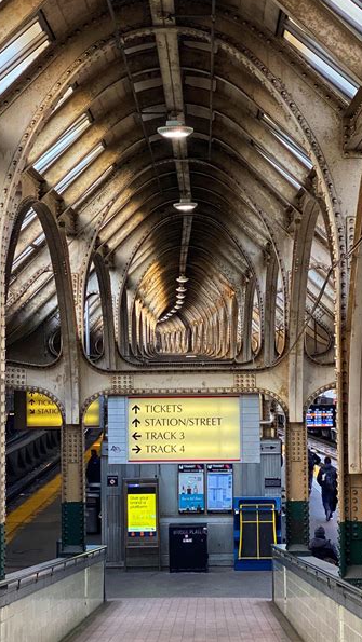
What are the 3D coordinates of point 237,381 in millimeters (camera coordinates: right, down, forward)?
(1469, 1582, 27969)

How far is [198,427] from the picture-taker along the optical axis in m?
27.1

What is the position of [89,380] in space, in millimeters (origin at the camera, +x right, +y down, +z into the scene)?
(-2516, 1628, 29351)

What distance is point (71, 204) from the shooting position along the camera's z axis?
1074 inches

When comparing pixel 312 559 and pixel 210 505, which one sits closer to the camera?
pixel 312 559

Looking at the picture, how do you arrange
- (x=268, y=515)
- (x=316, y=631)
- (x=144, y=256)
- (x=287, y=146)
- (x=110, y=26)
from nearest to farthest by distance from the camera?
(x=316, y=631)
(x=110, y=26)
(x=287, y=146)
(x=268, y=515)
(x=144, y=256)

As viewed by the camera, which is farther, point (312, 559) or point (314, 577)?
point (312, 559)

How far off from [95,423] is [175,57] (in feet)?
56.2

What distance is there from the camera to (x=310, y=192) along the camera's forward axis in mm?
22860

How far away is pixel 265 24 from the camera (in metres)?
19.8

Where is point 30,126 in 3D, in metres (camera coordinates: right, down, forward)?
(-2.68, -3.47, 19.06)

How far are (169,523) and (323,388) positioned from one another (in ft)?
24.5

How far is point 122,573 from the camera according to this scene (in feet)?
108

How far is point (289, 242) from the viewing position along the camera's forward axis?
29.7 metres

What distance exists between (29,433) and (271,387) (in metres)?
35.9

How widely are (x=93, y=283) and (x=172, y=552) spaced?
14066mm

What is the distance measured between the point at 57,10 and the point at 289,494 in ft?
48.7

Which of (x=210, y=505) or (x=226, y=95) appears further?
(x=210, y=505)

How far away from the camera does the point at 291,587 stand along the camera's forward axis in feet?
70.0

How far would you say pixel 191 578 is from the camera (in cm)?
3143

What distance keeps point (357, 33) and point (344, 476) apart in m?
8.36

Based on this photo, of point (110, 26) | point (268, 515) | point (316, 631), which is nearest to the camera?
point (316, 631)

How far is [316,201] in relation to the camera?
21.9 m
